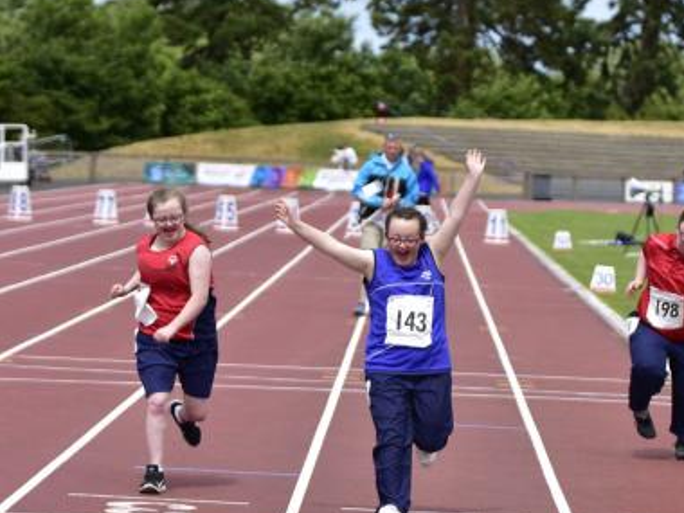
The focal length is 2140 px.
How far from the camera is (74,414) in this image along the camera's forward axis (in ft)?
48.7

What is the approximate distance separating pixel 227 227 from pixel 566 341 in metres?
22.1

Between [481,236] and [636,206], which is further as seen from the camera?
[636,206]

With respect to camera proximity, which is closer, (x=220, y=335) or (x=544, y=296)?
(x=220, y=335)

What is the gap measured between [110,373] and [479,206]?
47035 millimetres

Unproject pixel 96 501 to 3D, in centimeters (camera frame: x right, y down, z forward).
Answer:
(-129, 129, 1126)

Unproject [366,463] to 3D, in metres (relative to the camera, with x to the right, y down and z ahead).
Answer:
(0.15, 1.27, 13.12)

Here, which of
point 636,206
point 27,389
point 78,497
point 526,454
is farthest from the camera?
point 636,206

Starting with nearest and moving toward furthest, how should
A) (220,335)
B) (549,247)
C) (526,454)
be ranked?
(526,454) < (220,335) < (549,247)

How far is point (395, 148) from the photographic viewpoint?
67.4 ft

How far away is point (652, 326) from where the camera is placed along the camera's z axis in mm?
13639

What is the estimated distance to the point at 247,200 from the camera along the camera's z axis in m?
61.3

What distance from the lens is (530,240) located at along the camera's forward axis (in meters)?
43.4

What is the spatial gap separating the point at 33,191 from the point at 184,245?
166ft

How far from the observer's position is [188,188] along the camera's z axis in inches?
2817

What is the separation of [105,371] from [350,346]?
3.54m

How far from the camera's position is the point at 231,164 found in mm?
76095

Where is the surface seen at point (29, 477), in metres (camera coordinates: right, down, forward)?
(-1.75, 1.24, 11.98)

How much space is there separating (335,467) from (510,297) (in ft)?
49.4

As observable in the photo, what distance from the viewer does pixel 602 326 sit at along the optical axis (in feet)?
78.5

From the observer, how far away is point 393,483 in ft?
35.0

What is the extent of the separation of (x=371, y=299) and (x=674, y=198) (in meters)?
64.6

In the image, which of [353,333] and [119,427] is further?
[353,333]
